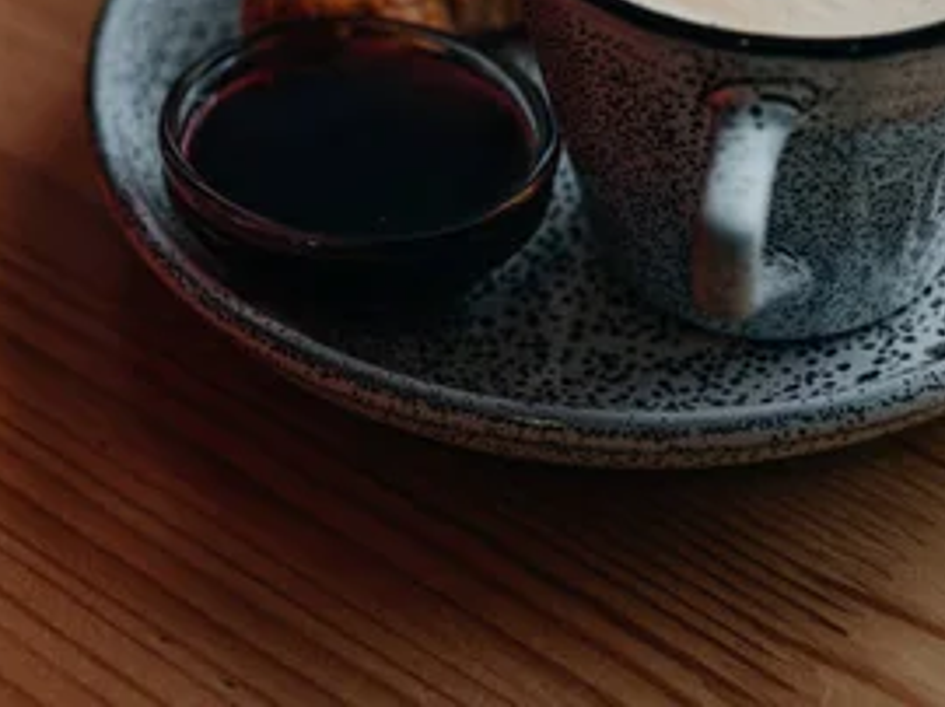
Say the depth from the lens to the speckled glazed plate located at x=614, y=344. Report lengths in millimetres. 459 millimetres
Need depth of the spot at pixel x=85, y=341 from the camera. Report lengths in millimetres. 471 millimetres
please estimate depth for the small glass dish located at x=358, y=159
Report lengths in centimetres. 47.4 centimetres
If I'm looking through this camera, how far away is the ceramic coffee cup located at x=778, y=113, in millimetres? 420 millimetres
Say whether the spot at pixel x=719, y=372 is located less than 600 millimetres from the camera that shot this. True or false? True
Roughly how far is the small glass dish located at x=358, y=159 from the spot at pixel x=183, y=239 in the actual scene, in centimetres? 3.0 centimetres
